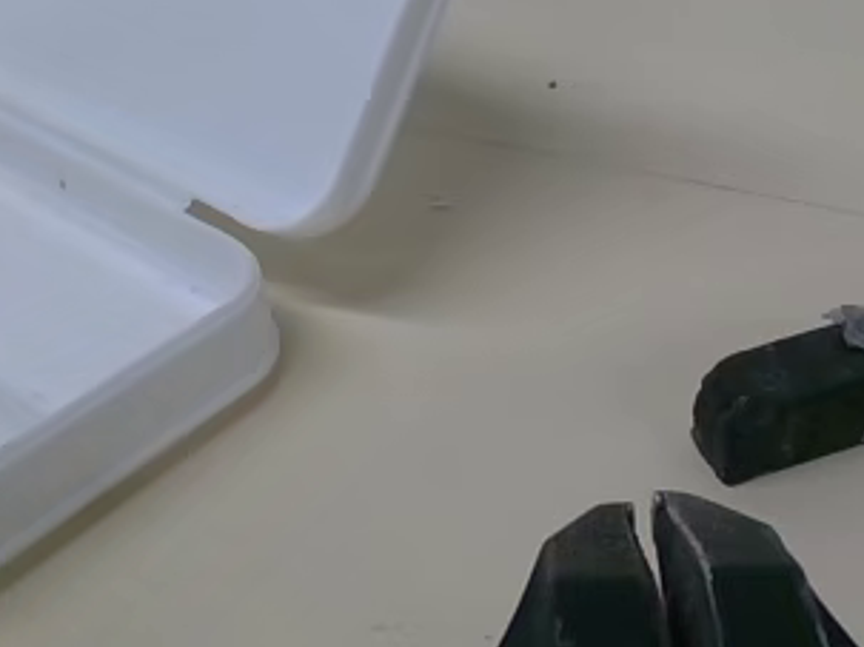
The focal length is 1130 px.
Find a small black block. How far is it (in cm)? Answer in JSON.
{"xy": [816, 389], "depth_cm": 18.4}
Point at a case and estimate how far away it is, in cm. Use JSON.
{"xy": [15, 161], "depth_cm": 24.2}
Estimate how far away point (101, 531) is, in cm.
17.5
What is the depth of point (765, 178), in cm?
25.0
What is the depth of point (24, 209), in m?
0.235
